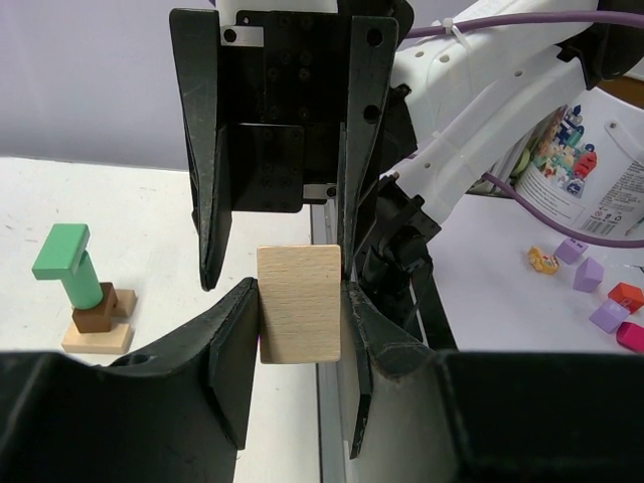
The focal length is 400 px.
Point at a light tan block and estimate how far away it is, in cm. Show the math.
Location: (298, 277)
Edges: (299, 247), (299, 362)
Size in pixels = 362 - 247 = 115 px
True size ~ 4.2 cm
Depth = focal length * true size / size in pixels = 400 * 4.2 / 115 = 14.6 cm
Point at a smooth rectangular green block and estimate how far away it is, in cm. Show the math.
Location: (58, 257)
Edges: (44, 244), (79, 259)
Size in pixels = sqrt((79 - 44)**2 + (259 - 244)**2) = 38 px
True size ~ 3.5 cm
Depth = focal length * true size / size in pixels = 400 * 3.5 / 38 = 36.8 cm
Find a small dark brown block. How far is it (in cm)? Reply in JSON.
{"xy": [95, 321], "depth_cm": 39.7}
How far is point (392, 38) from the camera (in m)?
0.171
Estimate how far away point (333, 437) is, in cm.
37.9
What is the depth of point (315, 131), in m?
0.204
